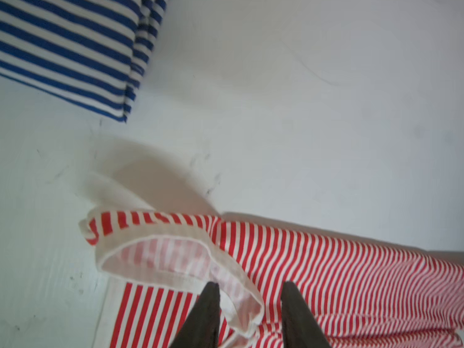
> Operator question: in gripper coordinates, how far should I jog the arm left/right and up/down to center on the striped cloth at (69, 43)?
left 10.7 cm and up 9.8 cm
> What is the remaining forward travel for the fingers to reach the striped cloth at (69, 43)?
around 8.3 cm
